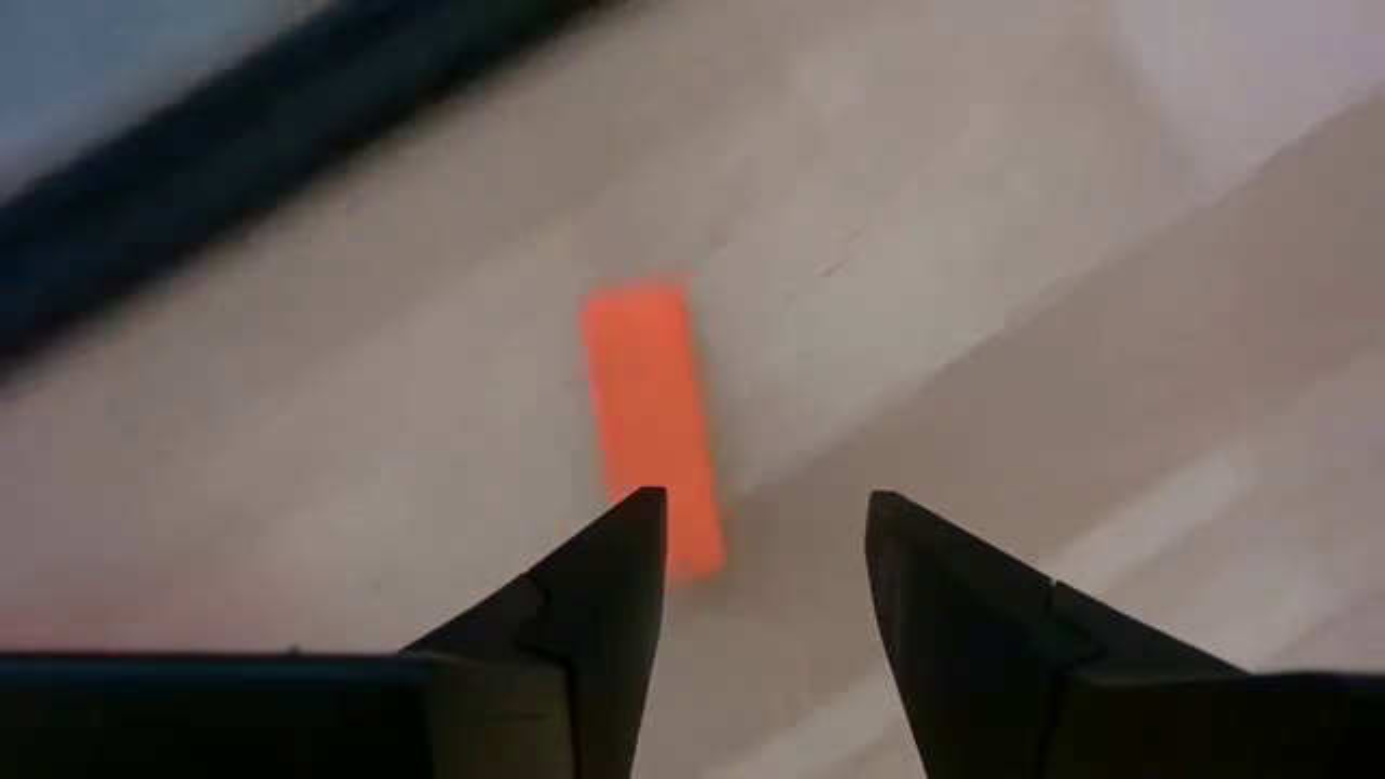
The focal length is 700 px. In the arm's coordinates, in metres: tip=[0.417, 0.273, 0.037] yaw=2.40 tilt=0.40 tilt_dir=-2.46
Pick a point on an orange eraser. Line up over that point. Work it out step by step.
Orange eraser: at (637, 327)
Going straight down, the gripper lands at: (737, 496)
Error right in the picture ≈ -0.020 m
Error up in the picture ≈ 0.034 m
Picture right, in the arm's axes = (cos(yaw), sin(yaw)) = (cos(2.40), sin(2.40)) = (-0.737, 0.675)
Picture up, in the arm's axes = (-sin(yaw), cos(yaw)) = (-0.675, -0.737)
Move = error right × picture right + error up × picture up = -0.020 × (-0.737, 0.675) + 0.034 × (-0.675, -0.737) = (-0.008, -0.039) m
Target = tip + move = (0.417, 0.273) + (-0.008, -0.039) = (0.409, 0.234) m
Distance to move = √((-0.008)² + (-0.039)²) = 0.040 m
Lined up already (within 0.02 m)? 0.040 ≥ 0.02, so no
